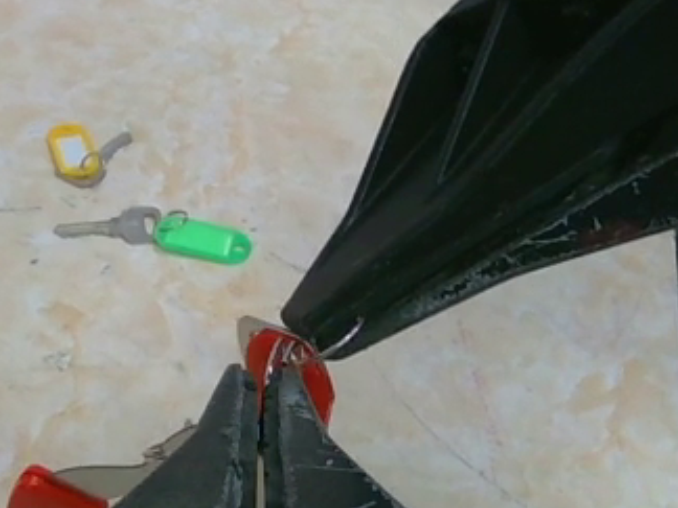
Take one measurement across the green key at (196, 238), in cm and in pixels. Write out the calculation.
True size ≈ 4.7 cm
Opposite edges: (158, 226), (247, 255)
Size in the image = √((247 − 158)² + (255 − 226)²) = 94 px
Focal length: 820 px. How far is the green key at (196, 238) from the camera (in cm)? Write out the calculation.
Distance from the camera = focal length × true size ÷ size in the image = 820 × 4.7 ÷ 94 = 41.0 cm
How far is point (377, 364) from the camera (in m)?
0.362
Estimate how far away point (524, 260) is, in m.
0.147
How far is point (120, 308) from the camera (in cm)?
37.1
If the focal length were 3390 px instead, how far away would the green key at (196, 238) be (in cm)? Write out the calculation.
Distance from the camera = focal length × true size ÷ size in the image = 3390 × 4.7 ÷ 94 = 169.5 cm
